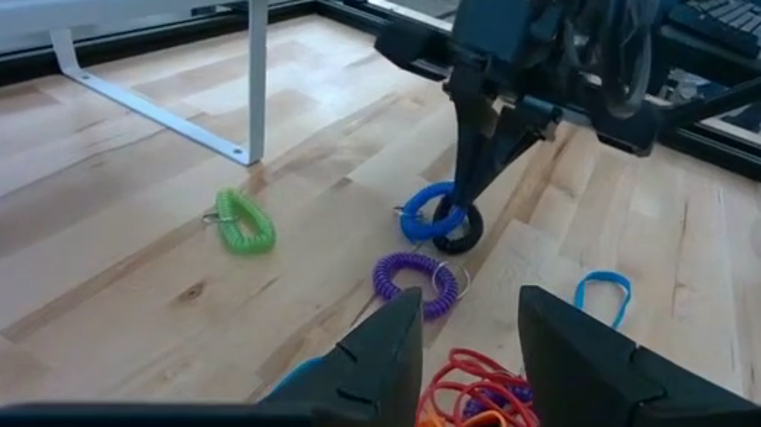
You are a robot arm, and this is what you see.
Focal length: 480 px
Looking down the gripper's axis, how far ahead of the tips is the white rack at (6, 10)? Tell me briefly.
About 103 millimetres, forward only.
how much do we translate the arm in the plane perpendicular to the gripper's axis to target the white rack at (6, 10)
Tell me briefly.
Approximately 176 millimetres to the left and 70 millimetres up.
